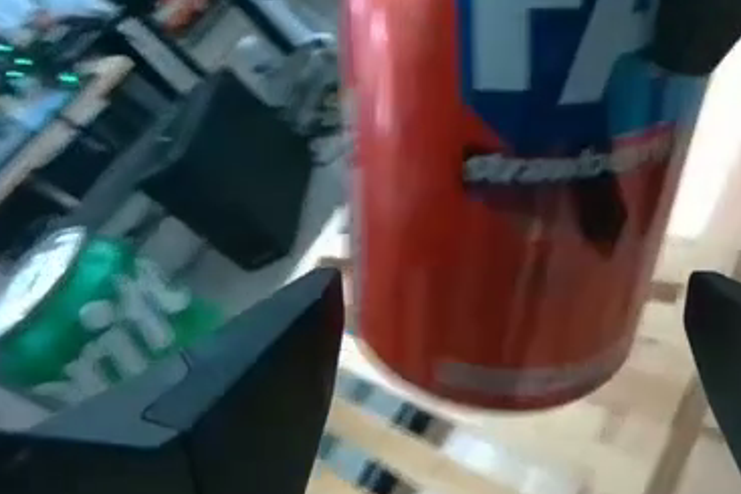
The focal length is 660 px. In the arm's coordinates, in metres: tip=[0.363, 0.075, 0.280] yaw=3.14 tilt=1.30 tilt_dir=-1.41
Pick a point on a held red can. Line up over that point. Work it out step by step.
Held red can: pixel (511, 99)
Where the gripper would land: (516, 297)
Offset right in the image ~ 0.016 m
Offset up in the image ~ 0.006 m
Image right, in the arm's axes = (cos(yaw), sin(yaw)) = (cos(3.14), sin(3.14)) = (-1.000, 0.002)
Image up, in the arm's axes = (-sin(yaw), cos(yaw)) = (-0.002, -1.000)
Move = offset right * image right + offset up * image up = 0.016 * (-1.000, 0.002) + 0.006 * (-0.002, -1.000) = (-0.016, -0.006) m
Goal = tip + move = (0.363, 0.075) + (-0.016, -0.006) = (0.347, 0.069) m
Length of the move = sqrt((-0.016)**2 + (-0.006)**2) = 0.017 m
Lined up to begin with (within 0.02 m)? 0.017 < 0.02, so yes
